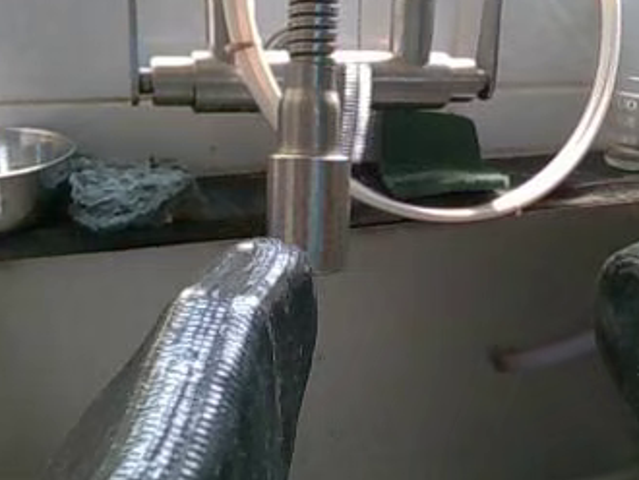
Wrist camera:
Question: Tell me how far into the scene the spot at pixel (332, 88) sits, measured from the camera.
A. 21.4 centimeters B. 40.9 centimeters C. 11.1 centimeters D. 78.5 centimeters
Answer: A

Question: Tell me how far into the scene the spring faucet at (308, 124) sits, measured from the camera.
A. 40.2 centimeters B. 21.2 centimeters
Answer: B

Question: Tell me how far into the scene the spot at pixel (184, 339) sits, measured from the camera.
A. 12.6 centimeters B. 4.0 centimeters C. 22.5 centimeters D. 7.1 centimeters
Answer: D

